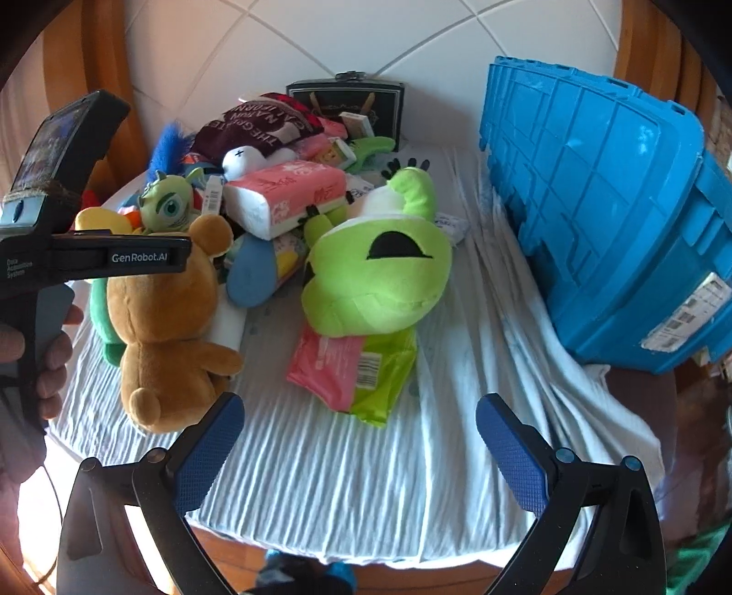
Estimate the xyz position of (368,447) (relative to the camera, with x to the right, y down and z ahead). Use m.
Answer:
(0.010, 0.130, 0.247)

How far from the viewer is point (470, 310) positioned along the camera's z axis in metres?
0.32

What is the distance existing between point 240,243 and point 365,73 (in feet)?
1.89

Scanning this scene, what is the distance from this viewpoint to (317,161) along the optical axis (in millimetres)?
380

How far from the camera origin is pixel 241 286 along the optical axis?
283 millimetres

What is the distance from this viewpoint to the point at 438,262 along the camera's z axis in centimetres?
21.5

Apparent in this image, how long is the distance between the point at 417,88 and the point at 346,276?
2.070 ft

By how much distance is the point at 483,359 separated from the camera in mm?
289

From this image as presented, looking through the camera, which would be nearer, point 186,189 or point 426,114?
point 186,189

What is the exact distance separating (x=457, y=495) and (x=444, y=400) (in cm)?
10.0

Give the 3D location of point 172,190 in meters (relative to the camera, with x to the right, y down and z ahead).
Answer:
(-0.199, -0.131, 0.235)

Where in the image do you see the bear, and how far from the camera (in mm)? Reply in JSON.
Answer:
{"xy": [165, 320], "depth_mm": 193}

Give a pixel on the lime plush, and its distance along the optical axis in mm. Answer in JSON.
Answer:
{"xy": [379, 270], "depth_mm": 212}

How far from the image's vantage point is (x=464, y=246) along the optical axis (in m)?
0.38

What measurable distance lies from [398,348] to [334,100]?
0.56m

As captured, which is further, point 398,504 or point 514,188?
point 514,188

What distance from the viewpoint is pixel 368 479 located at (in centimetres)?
22.9

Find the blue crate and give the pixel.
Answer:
[608,206]

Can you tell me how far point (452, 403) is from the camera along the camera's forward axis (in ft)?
0.87

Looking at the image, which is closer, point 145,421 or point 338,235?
point 145,421

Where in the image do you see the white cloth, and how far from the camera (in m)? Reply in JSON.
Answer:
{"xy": [366, 480], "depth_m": 0.228}
